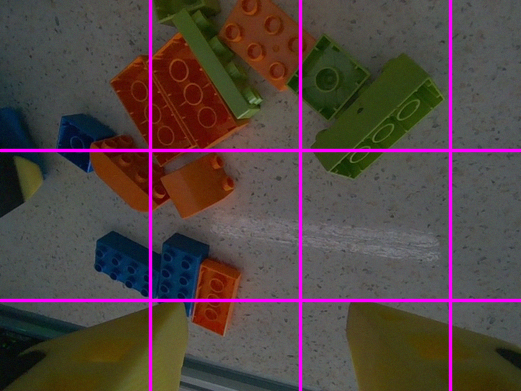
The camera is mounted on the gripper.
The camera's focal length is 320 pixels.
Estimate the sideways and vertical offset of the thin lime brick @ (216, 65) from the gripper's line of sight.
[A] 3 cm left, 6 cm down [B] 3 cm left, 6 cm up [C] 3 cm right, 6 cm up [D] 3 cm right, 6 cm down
B
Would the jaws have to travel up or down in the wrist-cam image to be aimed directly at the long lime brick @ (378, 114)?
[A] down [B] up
B
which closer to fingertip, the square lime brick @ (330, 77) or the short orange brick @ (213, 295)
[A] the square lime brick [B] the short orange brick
A
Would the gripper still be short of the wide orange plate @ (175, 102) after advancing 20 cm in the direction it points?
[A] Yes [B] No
B
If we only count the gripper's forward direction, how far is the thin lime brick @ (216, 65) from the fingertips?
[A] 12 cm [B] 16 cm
A
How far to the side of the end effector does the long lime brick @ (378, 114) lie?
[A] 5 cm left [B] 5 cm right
B
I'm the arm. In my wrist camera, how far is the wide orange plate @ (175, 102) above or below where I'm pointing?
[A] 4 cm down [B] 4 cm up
B
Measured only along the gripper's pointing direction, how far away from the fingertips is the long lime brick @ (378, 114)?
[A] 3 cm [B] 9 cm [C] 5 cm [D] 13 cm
B
